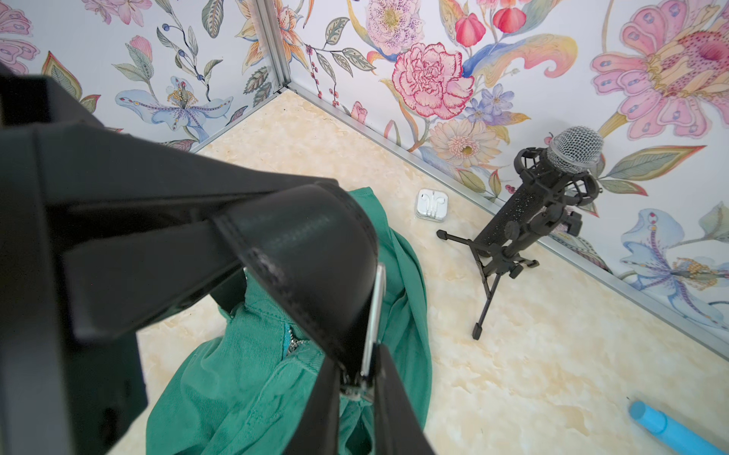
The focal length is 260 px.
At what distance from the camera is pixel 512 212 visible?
1.225ft

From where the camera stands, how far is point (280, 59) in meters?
0.699

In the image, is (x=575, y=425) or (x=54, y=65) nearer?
(x=575, y=425)

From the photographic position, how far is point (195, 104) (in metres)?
0.616

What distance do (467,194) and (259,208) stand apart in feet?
1.744

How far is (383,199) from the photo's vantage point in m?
0.522

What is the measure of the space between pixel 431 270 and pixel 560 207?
0.715ft

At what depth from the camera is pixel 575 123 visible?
13.86 inches

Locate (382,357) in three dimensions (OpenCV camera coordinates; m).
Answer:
(0.009, 0.043, 0.084)

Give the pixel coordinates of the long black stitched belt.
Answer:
(315, 252)

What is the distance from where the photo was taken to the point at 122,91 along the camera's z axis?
1.638 ft

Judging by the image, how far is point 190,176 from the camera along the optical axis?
0.068 meters

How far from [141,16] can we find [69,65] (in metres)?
0.142

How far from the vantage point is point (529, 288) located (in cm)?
43.0

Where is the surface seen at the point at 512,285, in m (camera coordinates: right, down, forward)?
(0.267, 0.107, 0.434)

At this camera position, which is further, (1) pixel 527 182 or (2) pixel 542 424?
(2) pixel 542 424

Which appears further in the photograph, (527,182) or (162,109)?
(162,109)

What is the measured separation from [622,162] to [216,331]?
633 mm
